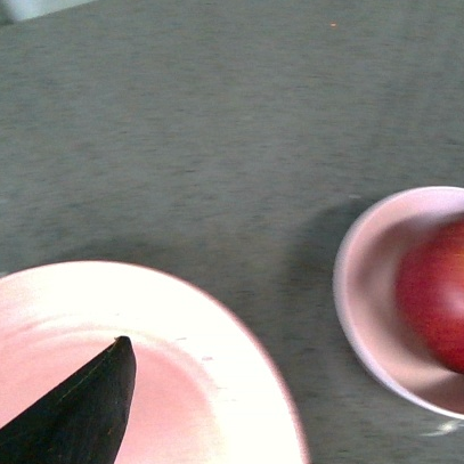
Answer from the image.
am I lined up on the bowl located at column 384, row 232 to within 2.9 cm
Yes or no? no
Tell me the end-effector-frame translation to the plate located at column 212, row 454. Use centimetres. 3.8 to the left / 12.6 down / 6.9 forward
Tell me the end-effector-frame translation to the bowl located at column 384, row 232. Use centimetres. 5.4 to the right / 4.3 down / 14.9 forward
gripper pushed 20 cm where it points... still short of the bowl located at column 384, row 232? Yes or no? no
